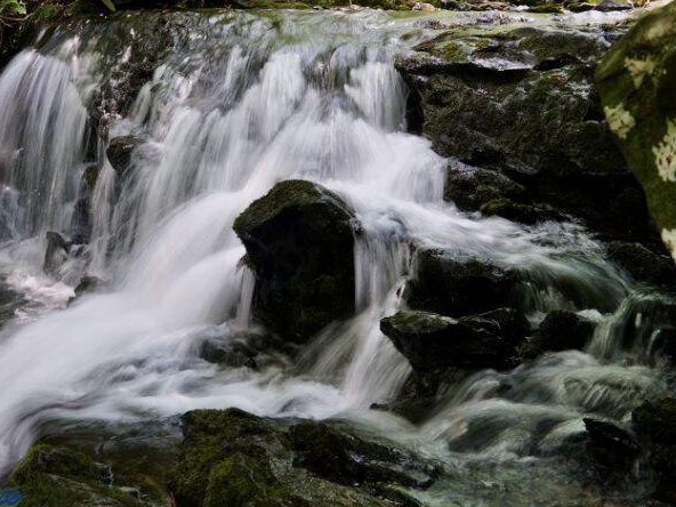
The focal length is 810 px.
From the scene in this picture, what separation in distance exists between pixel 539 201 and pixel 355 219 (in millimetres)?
1648

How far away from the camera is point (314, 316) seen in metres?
5.72

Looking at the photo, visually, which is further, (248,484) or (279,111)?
(279,111)

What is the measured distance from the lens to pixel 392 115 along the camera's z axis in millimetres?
7592

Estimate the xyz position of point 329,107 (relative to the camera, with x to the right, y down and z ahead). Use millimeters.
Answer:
(-86, -1387, 7702)

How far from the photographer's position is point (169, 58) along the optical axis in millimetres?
8867

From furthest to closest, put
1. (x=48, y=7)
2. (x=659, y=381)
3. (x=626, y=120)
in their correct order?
(x=48, y=7), (x=659, y=381), (x=626, y=120)

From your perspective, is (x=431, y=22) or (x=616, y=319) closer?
(x=616, y=319)

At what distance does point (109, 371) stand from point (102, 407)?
0.60 meters

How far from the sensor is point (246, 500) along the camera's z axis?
113 inches

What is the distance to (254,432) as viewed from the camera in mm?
3897

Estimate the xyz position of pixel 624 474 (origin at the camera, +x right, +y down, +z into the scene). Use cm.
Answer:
(124, 97, 373)

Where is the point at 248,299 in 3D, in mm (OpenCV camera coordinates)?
(-686, 353, 6136)

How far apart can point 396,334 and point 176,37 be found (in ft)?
18.3

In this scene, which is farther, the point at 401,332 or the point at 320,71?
the point at 320,71

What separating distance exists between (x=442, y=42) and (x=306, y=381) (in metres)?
3.81

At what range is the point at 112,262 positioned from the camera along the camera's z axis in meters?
7.78

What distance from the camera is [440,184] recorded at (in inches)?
268

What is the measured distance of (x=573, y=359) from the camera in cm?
473

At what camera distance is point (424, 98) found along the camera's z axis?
736 centimetres

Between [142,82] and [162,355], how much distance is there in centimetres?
417

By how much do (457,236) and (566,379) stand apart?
5.46 ft

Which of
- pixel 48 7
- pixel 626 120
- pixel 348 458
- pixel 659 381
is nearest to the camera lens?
pixel 626 120
